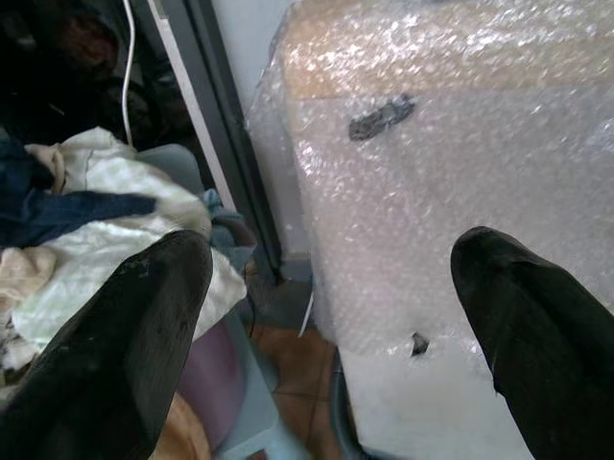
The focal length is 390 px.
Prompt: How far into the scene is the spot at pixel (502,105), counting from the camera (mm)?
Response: approx. 264 mm

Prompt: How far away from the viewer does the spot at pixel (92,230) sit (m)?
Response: approx. 0.443 m

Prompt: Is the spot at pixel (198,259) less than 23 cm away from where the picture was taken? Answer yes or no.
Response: yes

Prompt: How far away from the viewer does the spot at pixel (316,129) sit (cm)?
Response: approx. 32.6 cm

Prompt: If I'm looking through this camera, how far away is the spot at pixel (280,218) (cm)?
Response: approx. 108.4 cm

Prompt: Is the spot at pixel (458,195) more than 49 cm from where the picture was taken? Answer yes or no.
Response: no

